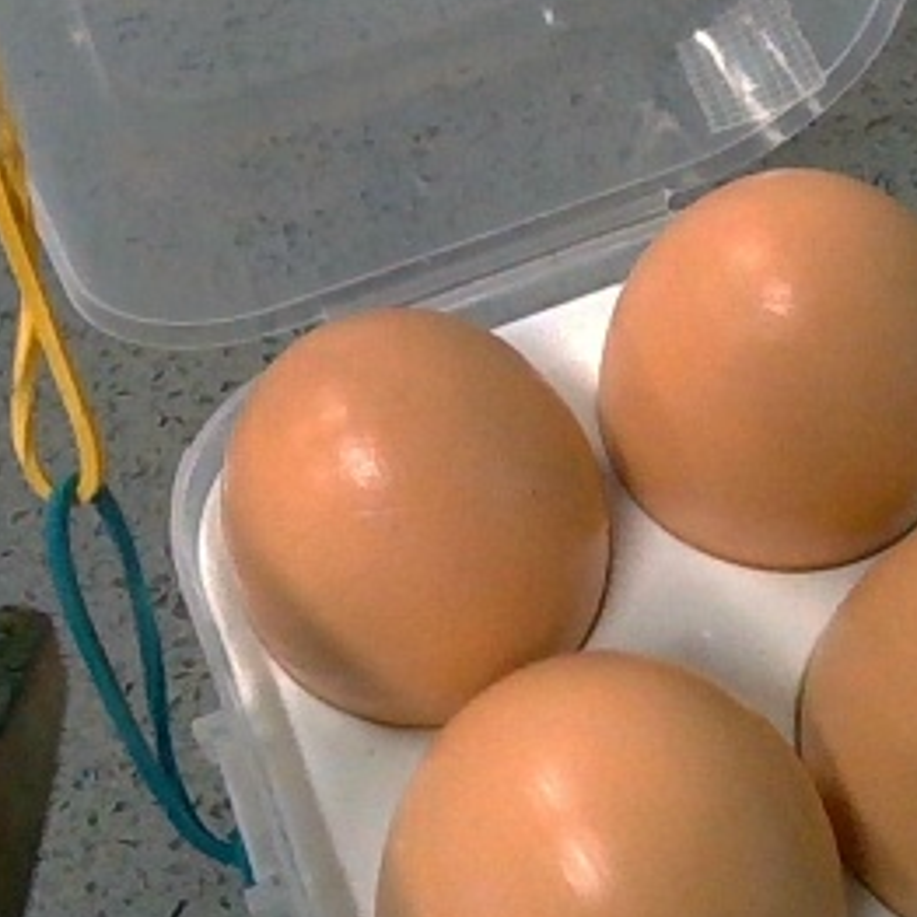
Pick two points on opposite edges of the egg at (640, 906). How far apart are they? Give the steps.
True size ≈ 4.0 cm
Edge pixels: (376, 906), (848, 906)
Size in the image = 848 − 376 = 472 px
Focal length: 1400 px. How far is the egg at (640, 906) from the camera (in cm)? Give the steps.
Depth = focal length × true size ÷ size in the image = 1400 × 4.0 ÷ 472 = 11.9 cm
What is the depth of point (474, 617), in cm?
13.4
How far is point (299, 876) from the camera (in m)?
0.137
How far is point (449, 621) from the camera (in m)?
0.134
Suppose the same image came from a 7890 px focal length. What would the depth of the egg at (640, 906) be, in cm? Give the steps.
Depth = focal length × true size ÷ size in the image = 7890 × 4.0 ÷ 472 = 66.9 cm
